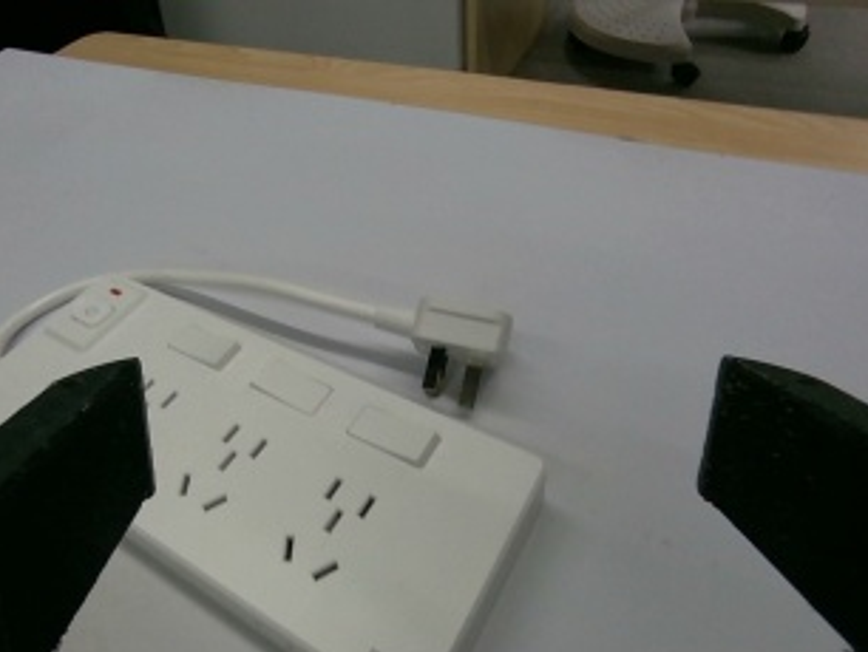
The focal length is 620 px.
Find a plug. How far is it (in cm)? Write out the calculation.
Pixel: (463, 330)
Opposite edges: (413, 336), (494, 363)
Span in pixels = √((494 - 413)² + (363 - 336)²) = 85 px
Real span ≈ 3.2 cm
Depth = focal length · real span / span in pixels = 620 · 3.2 / 85 = 23.3 cm
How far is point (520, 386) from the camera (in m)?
0.25
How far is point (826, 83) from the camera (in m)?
1.50
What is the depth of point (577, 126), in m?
0.41
